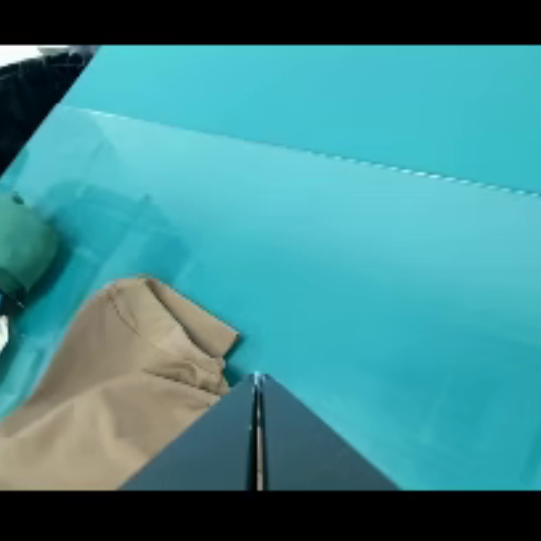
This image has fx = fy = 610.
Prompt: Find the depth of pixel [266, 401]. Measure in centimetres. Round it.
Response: Approx. 15 cm.

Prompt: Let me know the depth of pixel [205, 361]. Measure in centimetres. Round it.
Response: Approx. 63 cm.

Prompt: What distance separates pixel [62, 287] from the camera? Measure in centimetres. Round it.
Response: Approx. 78 cm.

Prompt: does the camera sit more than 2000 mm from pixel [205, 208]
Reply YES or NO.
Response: NO.

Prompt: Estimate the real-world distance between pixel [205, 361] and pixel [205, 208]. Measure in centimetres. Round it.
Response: Approx. 23 cm.

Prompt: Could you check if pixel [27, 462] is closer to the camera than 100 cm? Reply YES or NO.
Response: YES.

